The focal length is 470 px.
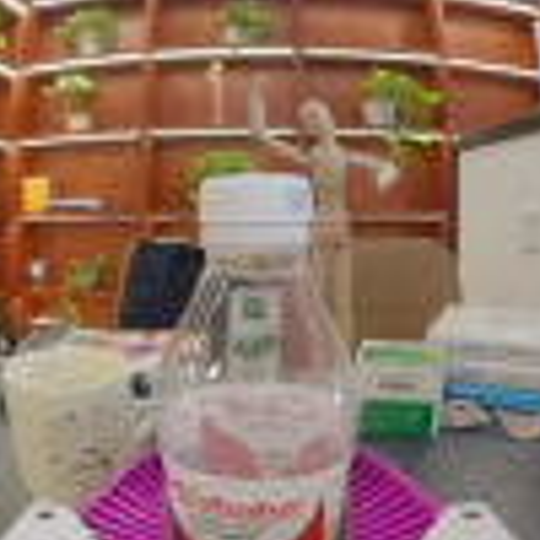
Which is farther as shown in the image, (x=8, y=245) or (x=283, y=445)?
(x=8, y=245)

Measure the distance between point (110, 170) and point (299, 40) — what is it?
1244 mm

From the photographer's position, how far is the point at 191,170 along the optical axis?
2.465m

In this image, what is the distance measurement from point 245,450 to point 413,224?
2.558 metres

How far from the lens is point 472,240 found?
1.290 meters

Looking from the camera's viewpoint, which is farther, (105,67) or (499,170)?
(105,67)

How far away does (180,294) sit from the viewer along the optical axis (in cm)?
108.0

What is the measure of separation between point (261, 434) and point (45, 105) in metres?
2.848

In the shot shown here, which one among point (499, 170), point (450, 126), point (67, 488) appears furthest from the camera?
point (450, 126)

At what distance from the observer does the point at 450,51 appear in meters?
2.371

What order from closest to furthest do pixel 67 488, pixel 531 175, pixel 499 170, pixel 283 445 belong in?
pixel 283 445 → pixel 67 488 → pixel 531 175 → pixel 499 170

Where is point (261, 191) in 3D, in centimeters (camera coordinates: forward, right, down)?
(10.4, -0.2, -1.7)

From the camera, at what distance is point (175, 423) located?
0.335 ft

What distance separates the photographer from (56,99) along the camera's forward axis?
2.419 metres

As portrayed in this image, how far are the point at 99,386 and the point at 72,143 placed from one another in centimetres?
248.1

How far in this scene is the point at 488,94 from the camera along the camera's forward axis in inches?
94.72

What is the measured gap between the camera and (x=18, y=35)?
216.8 cm

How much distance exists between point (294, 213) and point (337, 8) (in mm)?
2719

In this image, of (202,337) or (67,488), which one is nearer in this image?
(202,337)

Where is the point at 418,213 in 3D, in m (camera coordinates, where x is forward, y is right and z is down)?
(2.433, 0.797, -0.298)

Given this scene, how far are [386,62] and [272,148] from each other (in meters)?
2.185

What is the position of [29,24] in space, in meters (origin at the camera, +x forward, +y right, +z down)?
(2.220, -1.392, -1.427)

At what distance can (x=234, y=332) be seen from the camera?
10.1 centimetres
